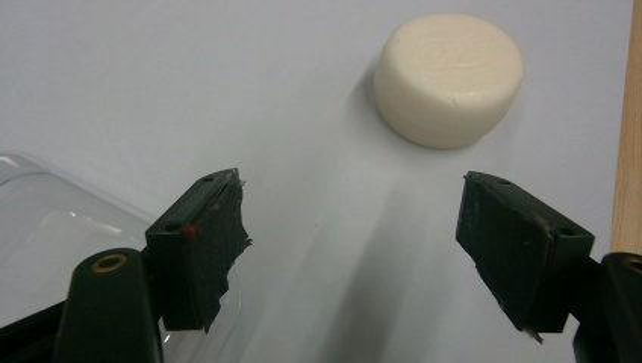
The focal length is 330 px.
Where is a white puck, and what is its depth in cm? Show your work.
Location: (450, 77)
Edge pixels: (380, 54), (509, 105)
Span in the image = sqrt((509 - 380)^2 + (105 - 54)^2) = 139 px
Physical span: about 6.1 cm
Depth = focal length * physical span / span in the image = 330 * 6.1 / 139 = 14.5 cm
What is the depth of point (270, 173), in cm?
15.9
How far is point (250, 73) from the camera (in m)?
0.19
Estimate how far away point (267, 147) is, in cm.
16.5
